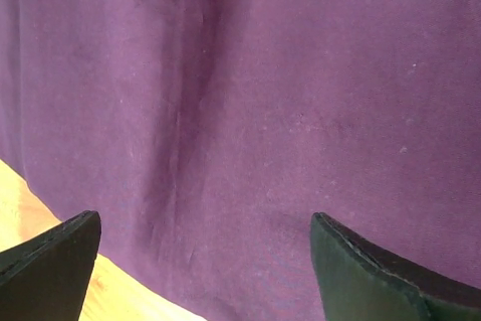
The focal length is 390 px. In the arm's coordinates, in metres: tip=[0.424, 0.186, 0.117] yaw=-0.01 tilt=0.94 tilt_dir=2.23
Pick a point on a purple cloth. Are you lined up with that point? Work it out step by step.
Purple cloth: pixel (208, 88)
Spot straight below the gripper: (318, 182)
Error right in the picture ≈ -0.067 m
Error up in the picture ≈ 0.053 m
Picture right, in the arm's axes = (cos(yaw), sin(yaw)) = (cos(-0.01), sin(-0.01)) = (1.000, -0.010)
Picture up, in the arm's axes = (-sin(yaw), cos(yaw)) = (0.010, 1.000)
Move = error right × picture right + error up × picture up = -0.067 × (1.000, -0.010) + 0.053 × (0.010, 1.000) = (-0.066, 0.054) m
Goal = tip + move = (0.424, 0.186) + (-0.066, 0.054) = (0.358, 0.240) m
Length of the move = √((-0.066)² + 0.054²) = 0.085 m
Lined up (within 0.02 m)? 0.085 ≥ 0.02, so no
